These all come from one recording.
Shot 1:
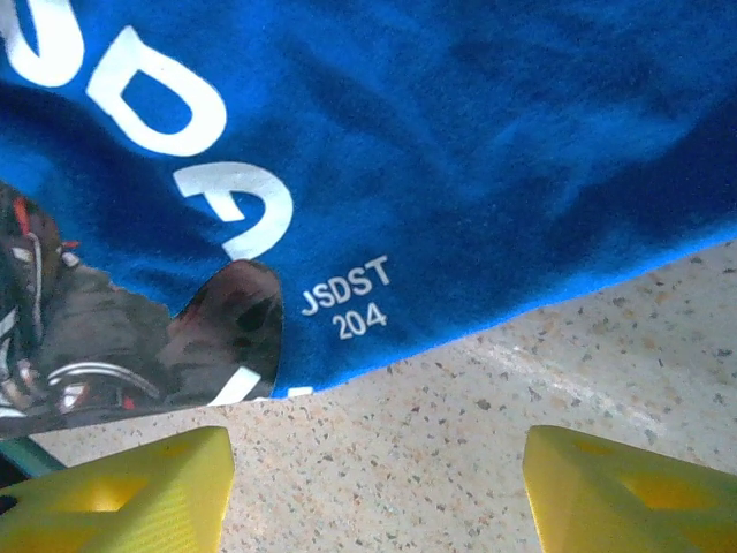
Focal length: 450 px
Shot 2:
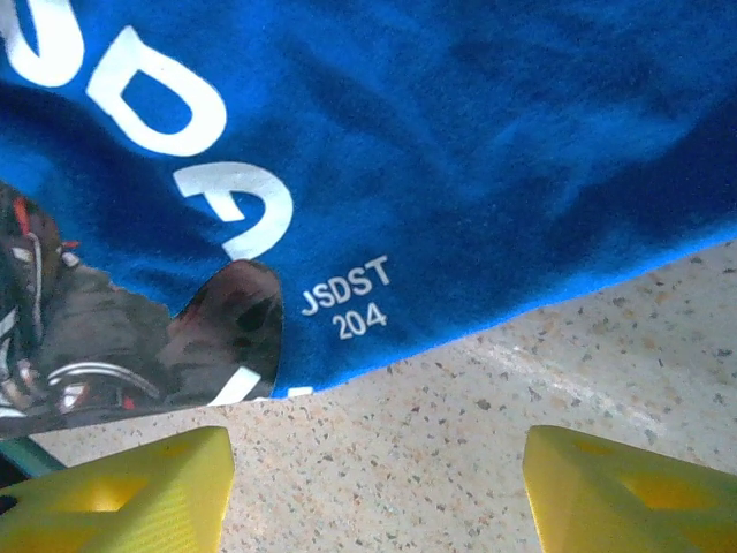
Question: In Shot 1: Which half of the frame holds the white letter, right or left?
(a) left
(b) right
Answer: (a)

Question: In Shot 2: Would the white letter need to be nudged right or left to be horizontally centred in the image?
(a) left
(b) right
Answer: (b)

